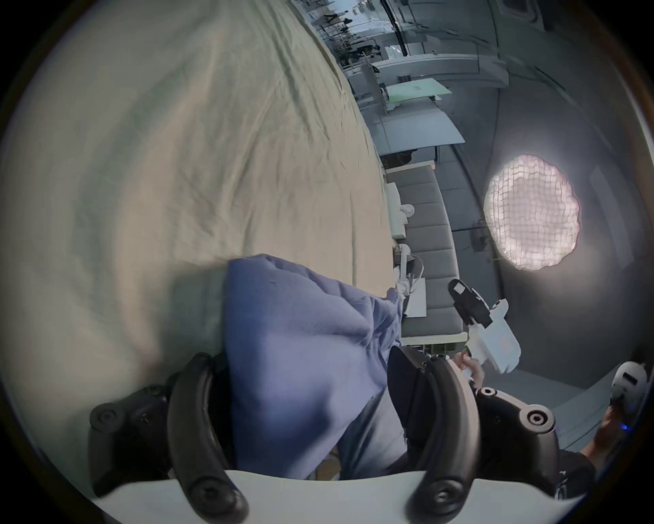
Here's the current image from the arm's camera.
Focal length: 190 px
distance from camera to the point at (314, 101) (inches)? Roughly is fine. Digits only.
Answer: 8
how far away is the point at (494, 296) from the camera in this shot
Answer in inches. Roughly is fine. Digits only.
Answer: 147
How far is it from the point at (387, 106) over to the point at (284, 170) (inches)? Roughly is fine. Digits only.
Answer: 160
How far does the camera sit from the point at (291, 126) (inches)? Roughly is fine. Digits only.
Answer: 6
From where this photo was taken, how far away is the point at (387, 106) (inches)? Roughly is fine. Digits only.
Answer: 109
